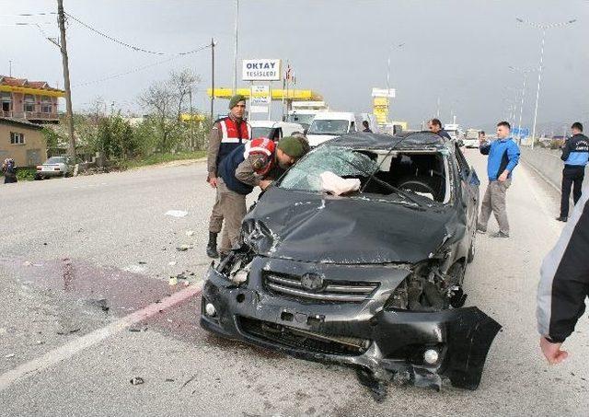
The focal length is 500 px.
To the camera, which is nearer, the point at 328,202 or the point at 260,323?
the point at 260,323

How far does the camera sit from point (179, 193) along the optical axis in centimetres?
1212

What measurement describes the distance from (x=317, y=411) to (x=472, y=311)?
1.09 metres

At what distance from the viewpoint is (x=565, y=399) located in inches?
124

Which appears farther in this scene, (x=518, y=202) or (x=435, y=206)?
(x=518, y=202)

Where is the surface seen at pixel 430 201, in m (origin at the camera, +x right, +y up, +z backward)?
(1.14, 0.06, -4.21)

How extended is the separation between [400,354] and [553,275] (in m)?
1.32

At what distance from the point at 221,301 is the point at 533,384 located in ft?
7.03

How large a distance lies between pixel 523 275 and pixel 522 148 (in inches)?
1527

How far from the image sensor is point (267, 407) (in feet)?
9.56

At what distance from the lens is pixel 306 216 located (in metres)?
3.77

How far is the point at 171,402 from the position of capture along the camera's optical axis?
2916 mm

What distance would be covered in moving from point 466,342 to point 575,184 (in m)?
9.10

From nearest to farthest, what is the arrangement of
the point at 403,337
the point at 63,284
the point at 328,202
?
the point at 403,337 → the point at 328,202 → the point at 63,284

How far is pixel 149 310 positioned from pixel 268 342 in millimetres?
1636

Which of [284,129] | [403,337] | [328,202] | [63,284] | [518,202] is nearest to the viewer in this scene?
[403,337]

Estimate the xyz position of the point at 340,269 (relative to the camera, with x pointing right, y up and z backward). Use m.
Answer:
(0.28, -0.37, -3.08)

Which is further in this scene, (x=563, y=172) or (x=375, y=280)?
(x=563, y=172)

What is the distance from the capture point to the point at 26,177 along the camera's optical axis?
34.2 meters

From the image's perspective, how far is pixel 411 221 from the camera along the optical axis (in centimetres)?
369

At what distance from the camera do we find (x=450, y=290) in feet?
11.6

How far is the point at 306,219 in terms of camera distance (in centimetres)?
371

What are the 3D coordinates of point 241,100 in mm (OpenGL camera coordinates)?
(-631, 1284, -5973)
